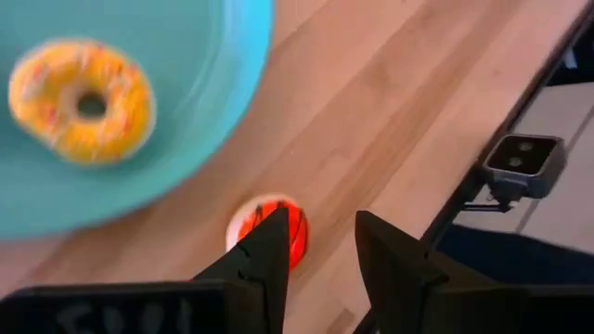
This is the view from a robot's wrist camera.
Need to know the nearer one: the spot at pixel 402,47 or the red donut at pixel 297,234.
The red donut at pixel 297,234
Tell me which of the yellow donut at pixel 83,100 and the spot at pixel 268,187 sits nearer to the lens.
The yellow donut at pixel 83,100
The red donut at pixel 297,234 from the yellow donut at pixel 83,100, distance?
0.12 meters
depth from camera for the spot at pixel 256,243
0.08 meters
The spot at pixel 333,245 is how far from the camera?
0.21 meters
Find the distance between the spot at pixel 324,317 and the camera.
0.21 meters
